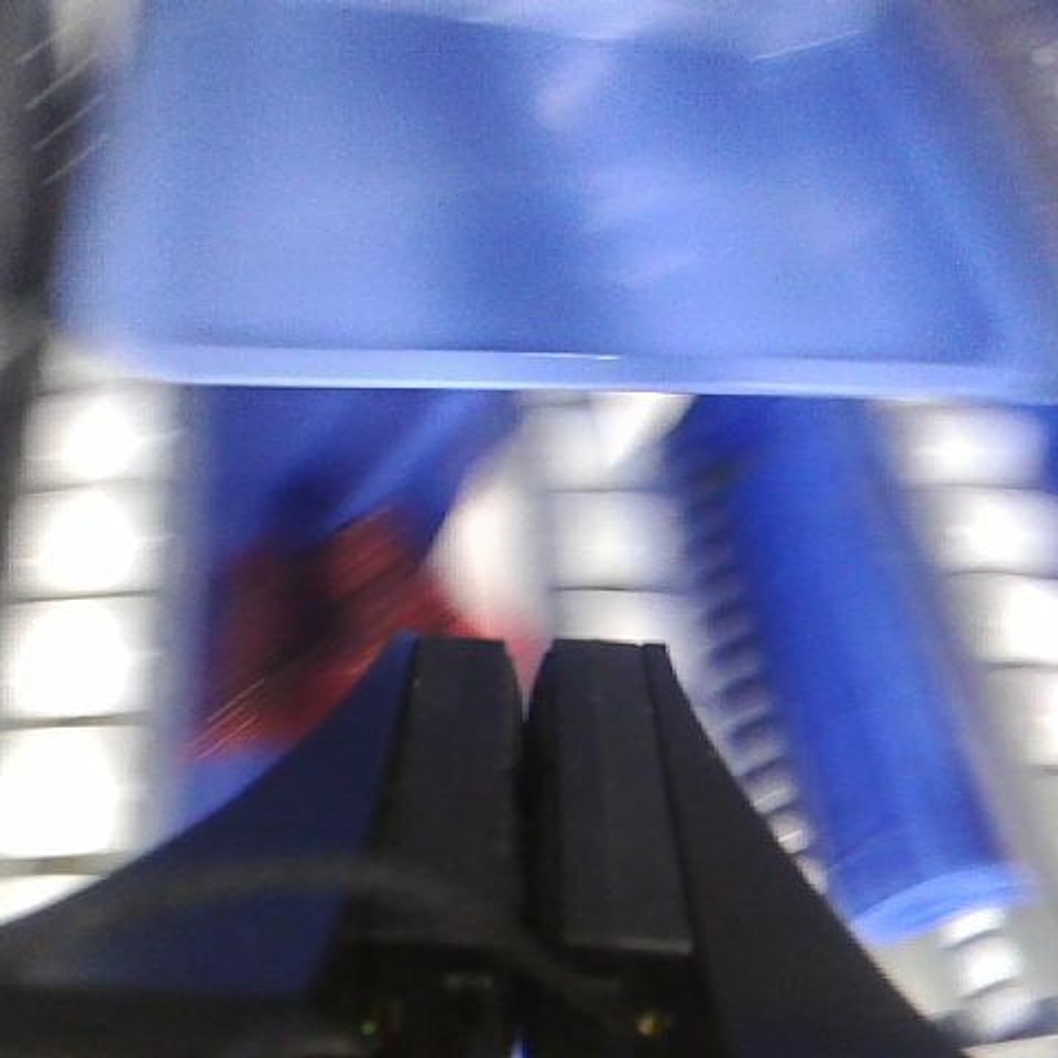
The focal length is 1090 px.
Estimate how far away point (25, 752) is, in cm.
28.5
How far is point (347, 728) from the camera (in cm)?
9.5
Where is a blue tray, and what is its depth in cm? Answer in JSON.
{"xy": [772, 199], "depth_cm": 42.7}
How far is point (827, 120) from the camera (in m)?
0.459
